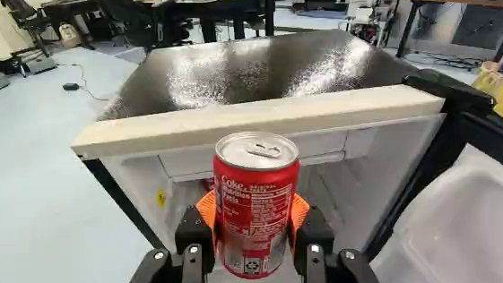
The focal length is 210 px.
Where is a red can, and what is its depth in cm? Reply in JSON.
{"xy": [255, 163], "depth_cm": 13.1}
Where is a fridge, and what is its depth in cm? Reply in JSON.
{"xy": [417, 175], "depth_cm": 32.0}
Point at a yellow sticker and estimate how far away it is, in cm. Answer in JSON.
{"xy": [160, 196], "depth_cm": 36.7}
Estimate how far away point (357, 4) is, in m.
2.373
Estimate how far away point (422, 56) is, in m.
2.541
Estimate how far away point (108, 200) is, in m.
1.206
